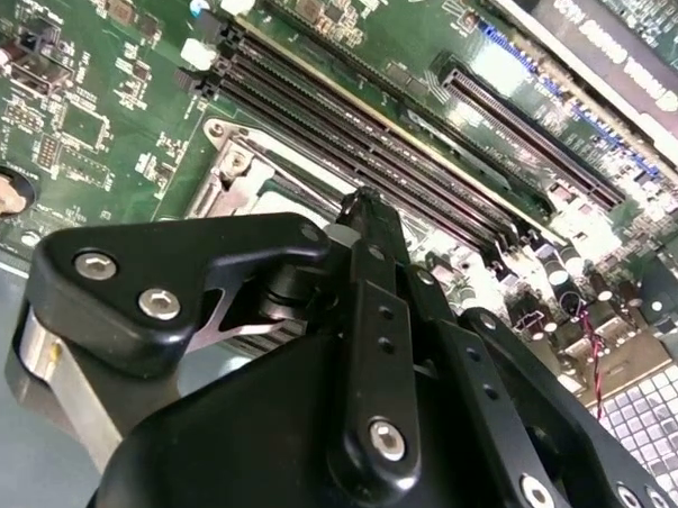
1. From where the camera stands, is the spot at pixel column 639, row 143 or the spot at pixel column 500, row 292 closer?
(a) the spot at pixel column 500, row 292
(b) the spot at pixel column 639, row 143
b
2. From where the camera stands, is the spot at pixel column 306, row 38 or the spot at pixel column 443, row 264 closer?
(a) the spot at pixel column 443, row 264
(b) the spot at pixel column 306, row 38
b
3. From where the camera stands, is the spot at pixel column 179, row 25 or the spot at pixel column 668, row 260 closer?
(a) the spot at pixel column 179, row 25
(b) the spot at pixel column 668, row 260
a
4. Checking: how far is the spot at pixel column 193, row 329 from my camera right now?
(a) 7.6 centimetres
(b) 14.2 centimetres
a
5. If you stretched a string from the spot at pixel column 306, row 38 straight to the spot at pixel column 193, row 329, how long would it be?
(a) 15.2 centimetres
(b) 21.7 centimetres
(c) 10.6 centimetres
c
